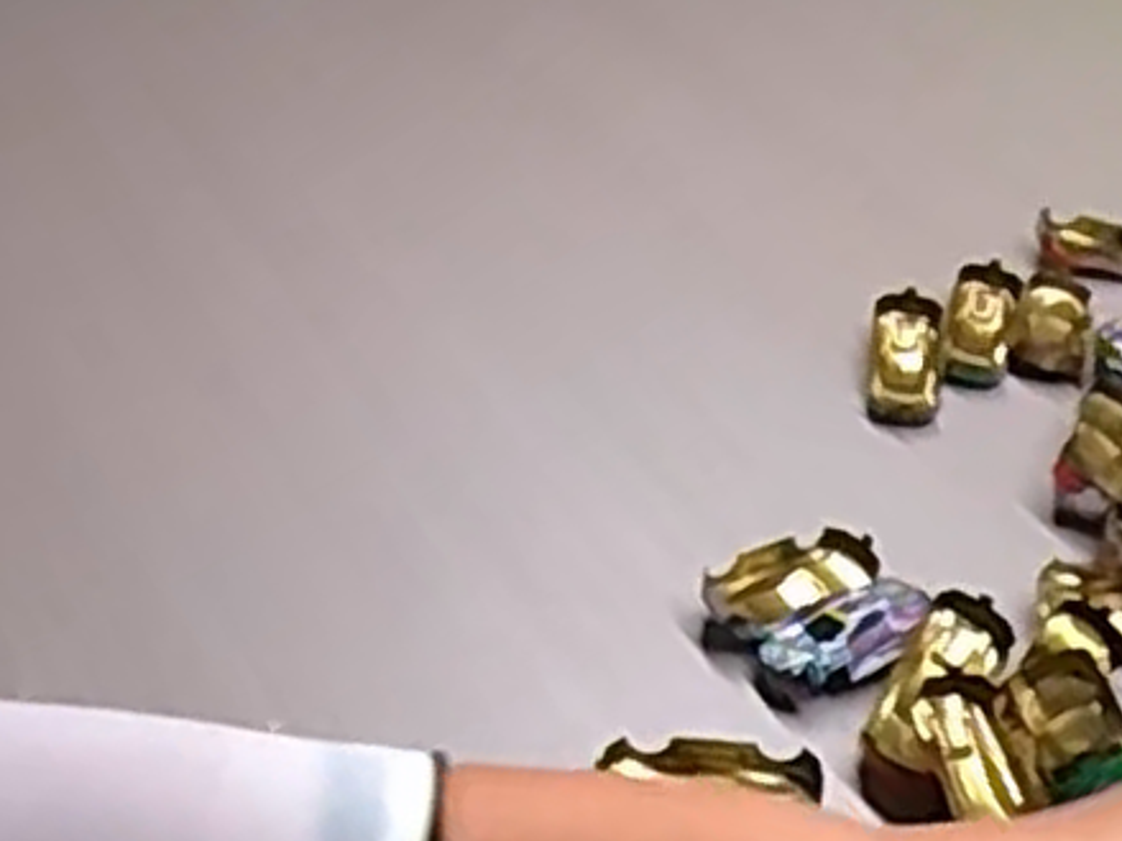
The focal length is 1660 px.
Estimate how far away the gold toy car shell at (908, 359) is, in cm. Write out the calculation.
Edges: (903, 290), (901, 429)
Actual size ≈ 5.5 cm
Size in pixels = √((903 − 901)² + (429 − 290)²) = 139 px
Depth = focal length × actual size ÷ size in pixels = 1660 × 5.5 ÷ 139 = 65.7 cm
